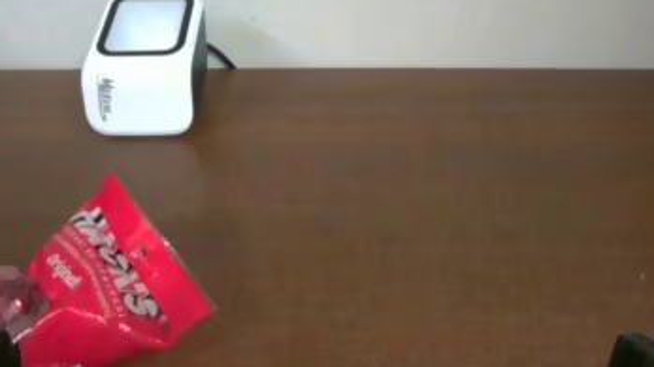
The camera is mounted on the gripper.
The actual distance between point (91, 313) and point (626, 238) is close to 31.7 cm.
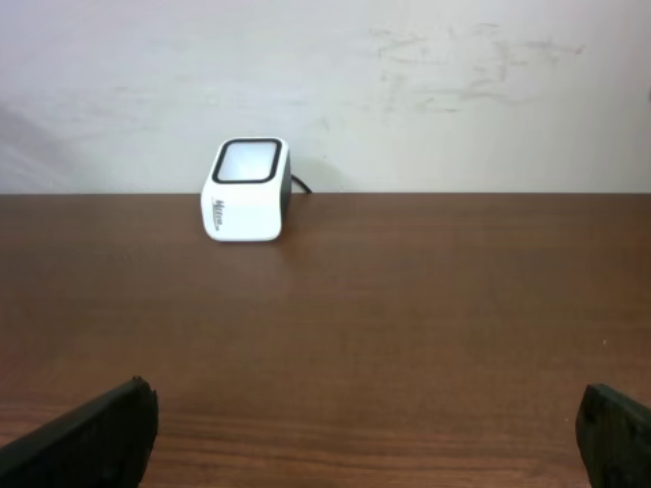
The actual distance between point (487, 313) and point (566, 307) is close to 7.3 cm.
